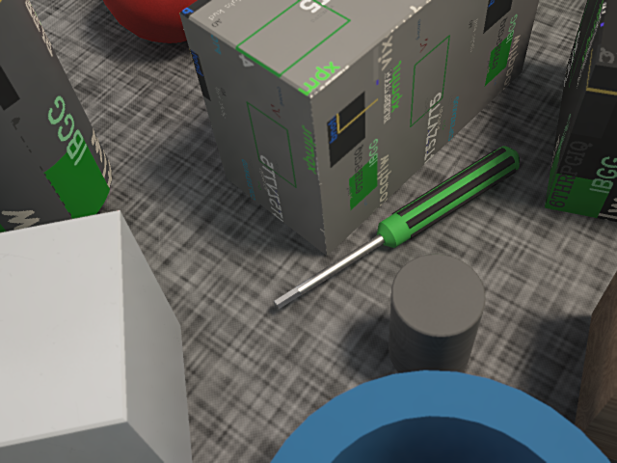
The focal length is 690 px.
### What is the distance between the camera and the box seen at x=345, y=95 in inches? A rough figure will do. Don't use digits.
Eight inches

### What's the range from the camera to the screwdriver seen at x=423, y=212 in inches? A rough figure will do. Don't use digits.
Eleven inches

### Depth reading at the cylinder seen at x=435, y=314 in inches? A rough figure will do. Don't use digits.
Eight inches

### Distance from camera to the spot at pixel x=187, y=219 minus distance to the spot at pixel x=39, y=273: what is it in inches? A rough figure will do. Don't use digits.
Four inches

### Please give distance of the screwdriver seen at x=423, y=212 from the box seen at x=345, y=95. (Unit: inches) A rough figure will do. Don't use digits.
Three inches

